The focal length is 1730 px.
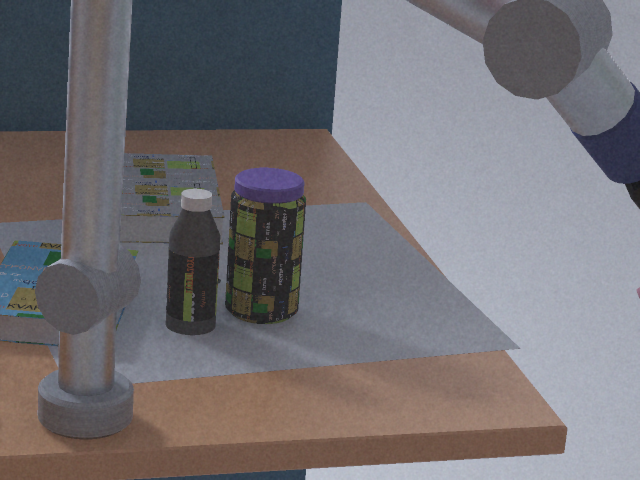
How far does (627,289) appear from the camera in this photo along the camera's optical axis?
3917 millimetres

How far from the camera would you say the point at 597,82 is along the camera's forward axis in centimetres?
109.3

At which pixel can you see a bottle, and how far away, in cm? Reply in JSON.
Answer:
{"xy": [193, 266], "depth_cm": 169.1}

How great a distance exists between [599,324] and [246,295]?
2.09 meters

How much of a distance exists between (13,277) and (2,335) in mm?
94

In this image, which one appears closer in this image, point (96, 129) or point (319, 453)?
point (96, 129)

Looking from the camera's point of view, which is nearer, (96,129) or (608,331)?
(96,129)

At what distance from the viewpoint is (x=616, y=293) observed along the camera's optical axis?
3.89 meters

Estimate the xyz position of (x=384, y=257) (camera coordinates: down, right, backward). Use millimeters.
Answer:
(20, 73, -1951)

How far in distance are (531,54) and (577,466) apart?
7.001 ft

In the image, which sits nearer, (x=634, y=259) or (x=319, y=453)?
(x=319, y=453)

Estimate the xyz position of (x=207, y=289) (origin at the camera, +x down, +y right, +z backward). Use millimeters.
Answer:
(49, -111, -1706)

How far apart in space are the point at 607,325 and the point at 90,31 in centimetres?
249.2

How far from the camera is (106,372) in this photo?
4.928 feet

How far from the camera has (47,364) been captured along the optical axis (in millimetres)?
1633

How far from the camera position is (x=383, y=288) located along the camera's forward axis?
1866 mm

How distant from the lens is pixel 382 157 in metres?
4.68

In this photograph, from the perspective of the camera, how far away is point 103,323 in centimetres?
148.1
